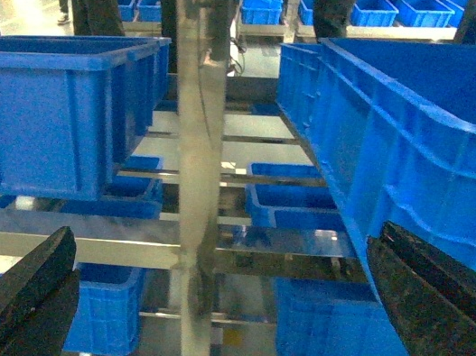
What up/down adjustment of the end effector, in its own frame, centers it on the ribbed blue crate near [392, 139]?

down by 8.1 centimetres

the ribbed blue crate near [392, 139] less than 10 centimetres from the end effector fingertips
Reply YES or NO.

NO

